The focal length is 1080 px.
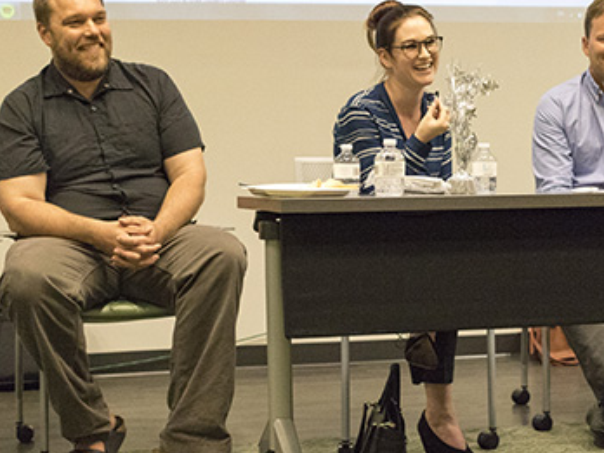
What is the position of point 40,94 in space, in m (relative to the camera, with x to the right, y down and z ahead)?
(-0.72, -0.36, 3.01)

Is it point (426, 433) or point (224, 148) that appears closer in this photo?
point (426, 433)

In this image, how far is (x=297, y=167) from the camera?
2.98m

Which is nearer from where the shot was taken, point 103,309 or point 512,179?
point 103,309

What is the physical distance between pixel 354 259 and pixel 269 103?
2367 mm

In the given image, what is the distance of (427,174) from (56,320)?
1.01 meters

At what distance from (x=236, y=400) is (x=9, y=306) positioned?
4.34 feet

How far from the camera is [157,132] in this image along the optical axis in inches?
121

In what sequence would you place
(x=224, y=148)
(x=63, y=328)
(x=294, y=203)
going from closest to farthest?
1. (x=294, y=203)
2. (x=63, y=328)
3. (x=224, y=148)

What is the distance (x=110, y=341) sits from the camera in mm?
4406

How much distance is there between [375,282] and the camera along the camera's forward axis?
7.14 ft

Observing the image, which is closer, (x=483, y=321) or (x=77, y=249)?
(x=483, y=321)

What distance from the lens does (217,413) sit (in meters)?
2.73

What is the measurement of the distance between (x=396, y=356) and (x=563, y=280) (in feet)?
7.85

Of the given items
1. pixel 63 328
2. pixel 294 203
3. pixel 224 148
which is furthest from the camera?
pixel 224 148

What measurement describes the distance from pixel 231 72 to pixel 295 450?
2403 millimetres

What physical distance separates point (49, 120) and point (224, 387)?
2.89ft

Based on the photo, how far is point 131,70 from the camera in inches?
123

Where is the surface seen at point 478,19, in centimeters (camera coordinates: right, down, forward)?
(74, -86, 451)

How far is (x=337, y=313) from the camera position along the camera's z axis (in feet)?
7.09

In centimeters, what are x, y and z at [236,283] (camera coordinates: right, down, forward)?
(-17, 15, 279)

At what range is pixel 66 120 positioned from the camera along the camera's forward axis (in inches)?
118

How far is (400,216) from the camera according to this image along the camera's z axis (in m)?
2.19
